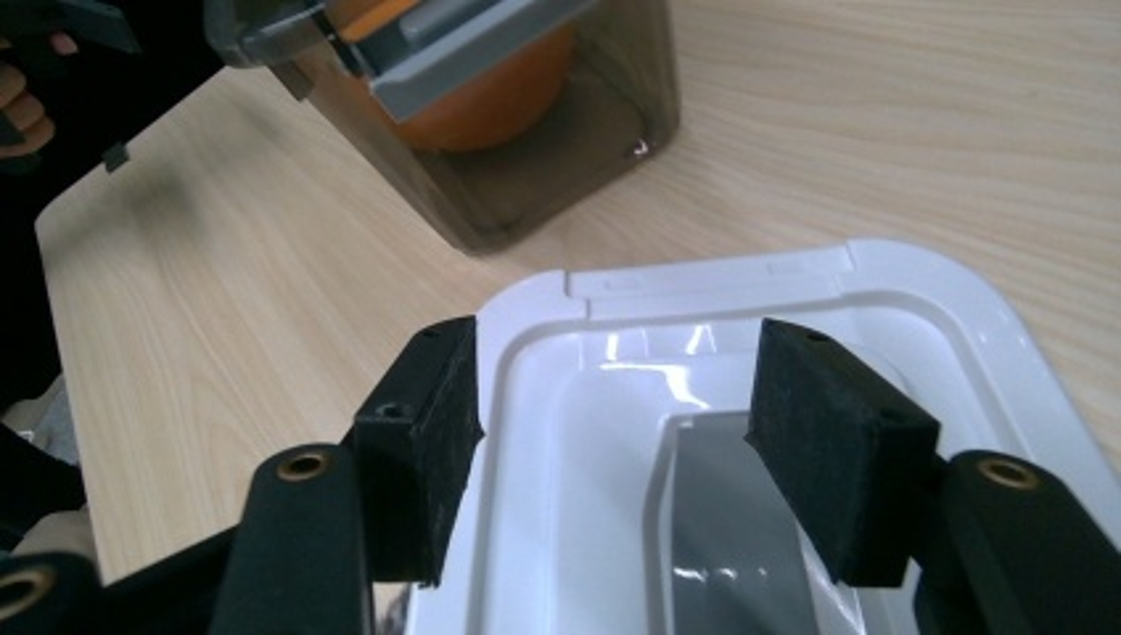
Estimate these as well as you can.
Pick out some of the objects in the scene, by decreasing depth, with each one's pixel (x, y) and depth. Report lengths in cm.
clear plastic container: [490, 120], 21.1 cm
orange ball: [508, 99], 20.8 cm
gray plastic object: [434, 48], 15.9 cm
white plastic tray: [577, 514], 15.6 cm
gray plastic object: [736, 554], 14.1 cm

